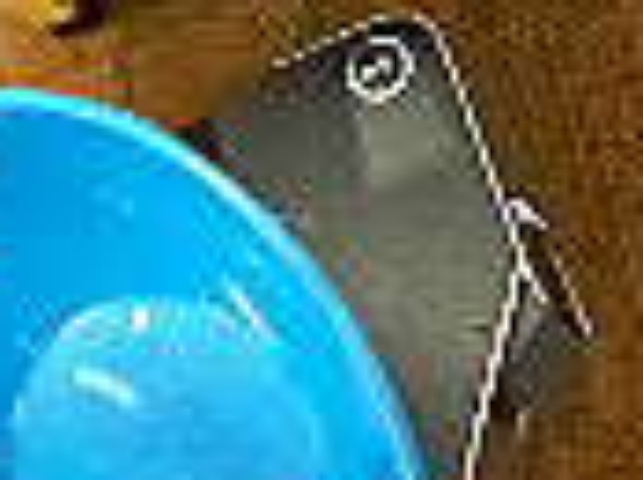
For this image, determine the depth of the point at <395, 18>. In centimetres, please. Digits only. 55.8
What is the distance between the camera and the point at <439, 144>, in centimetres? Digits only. 60.0
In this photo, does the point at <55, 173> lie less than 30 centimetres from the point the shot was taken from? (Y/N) Y
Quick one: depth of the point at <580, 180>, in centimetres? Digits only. 74.9
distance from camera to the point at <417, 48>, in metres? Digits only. 0.546
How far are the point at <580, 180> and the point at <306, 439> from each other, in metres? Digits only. 0.652
